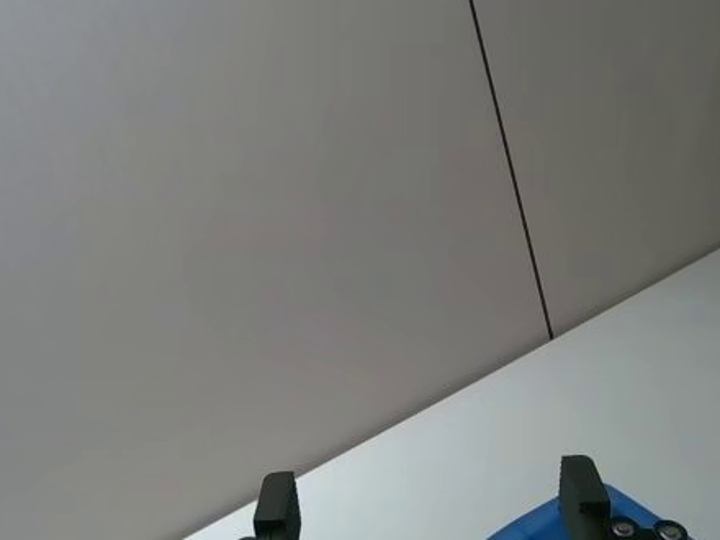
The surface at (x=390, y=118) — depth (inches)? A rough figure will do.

22

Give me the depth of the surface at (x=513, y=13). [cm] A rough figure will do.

58

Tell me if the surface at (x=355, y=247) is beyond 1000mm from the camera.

no

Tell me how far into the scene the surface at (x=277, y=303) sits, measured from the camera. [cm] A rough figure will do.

53

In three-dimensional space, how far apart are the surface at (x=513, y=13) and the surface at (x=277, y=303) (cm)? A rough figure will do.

34

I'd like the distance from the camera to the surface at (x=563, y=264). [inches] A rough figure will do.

26

